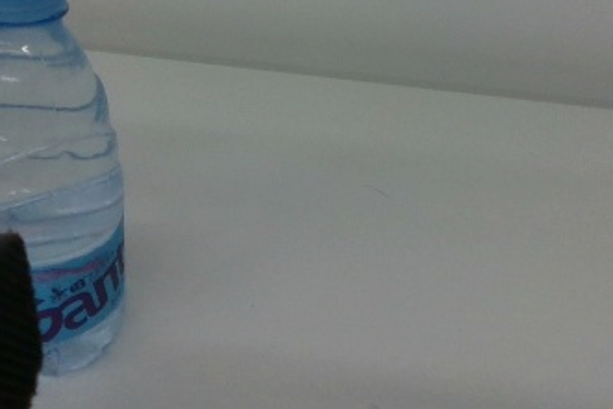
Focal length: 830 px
### Reading the photo right to left like a line of Arabic text, do you come to the bottle seen at <32, 185> before or after the photo's centre?
After

### Would you need to add to the bottle seen at <32, 185>'s x-coordinate to reach the centre's x?
Yes

